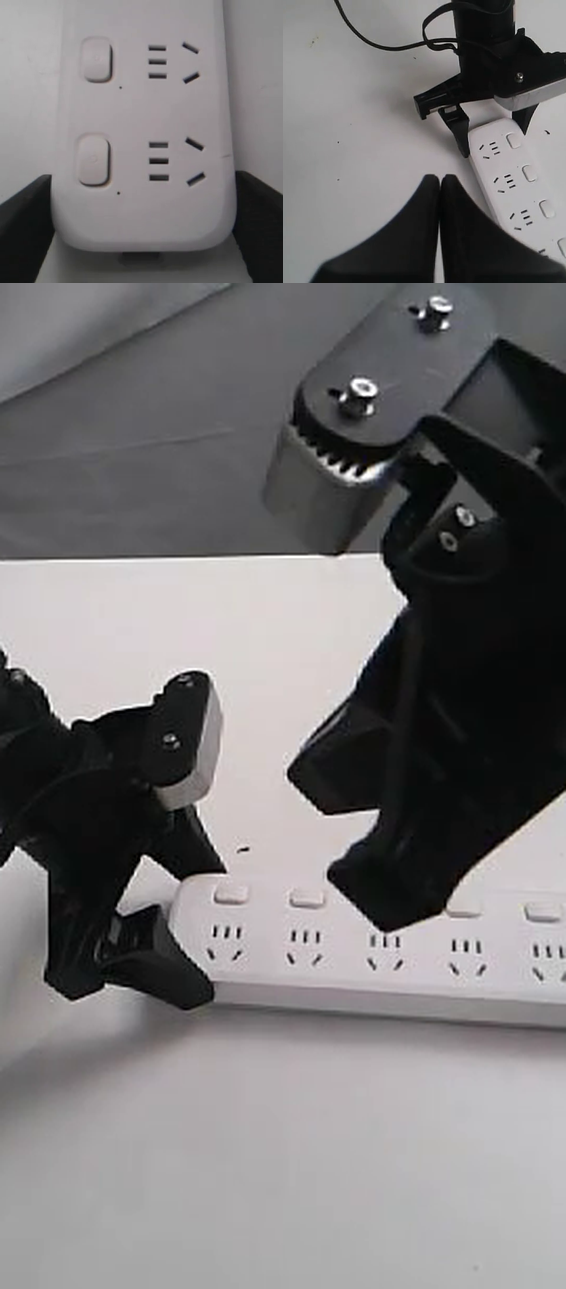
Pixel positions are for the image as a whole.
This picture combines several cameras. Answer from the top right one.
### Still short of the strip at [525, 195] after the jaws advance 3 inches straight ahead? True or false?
True.

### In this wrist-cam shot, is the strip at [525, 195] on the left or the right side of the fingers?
Right.

